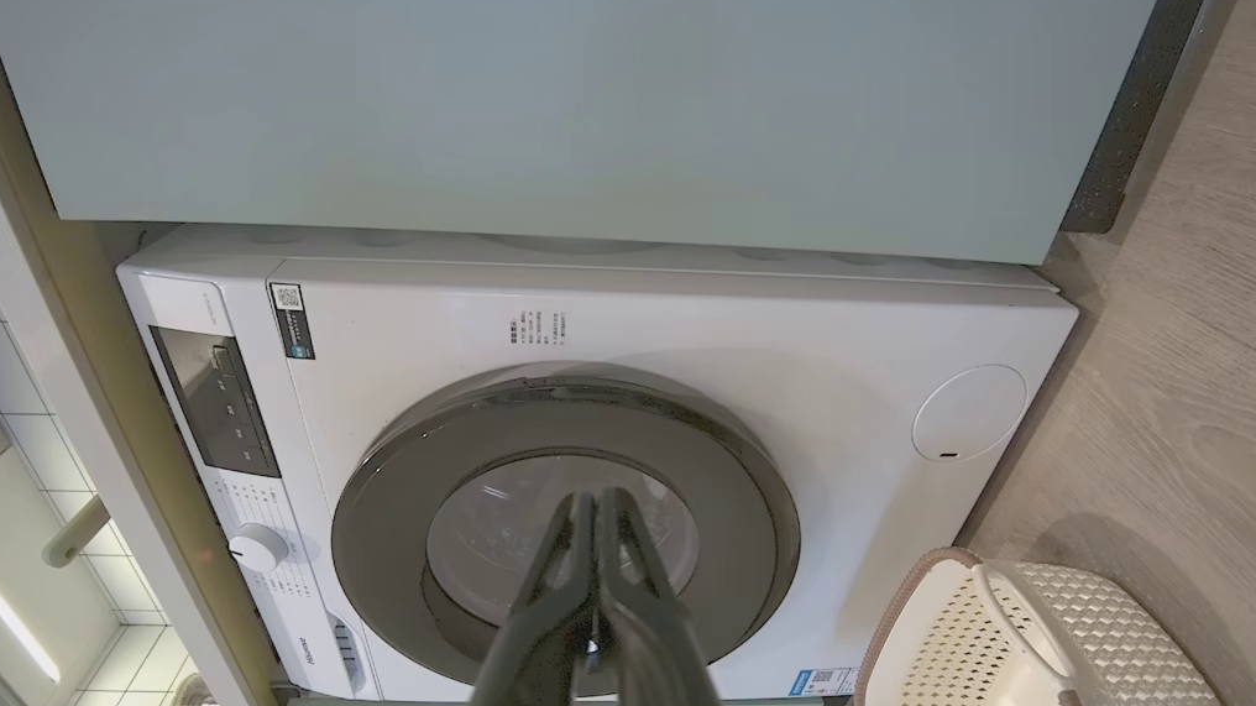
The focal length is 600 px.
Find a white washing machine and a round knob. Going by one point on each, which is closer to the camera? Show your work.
White washing machine: at (425, 380), depth ≈ 53.5 cm
Round knob: at (261, 549), depth ≈ 64.6 cm
Compare the depths: 53.5 < 64.6
Closer: white washing machine
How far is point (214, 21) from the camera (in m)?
0.394
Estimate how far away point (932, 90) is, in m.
0.431
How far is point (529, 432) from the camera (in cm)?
54.2
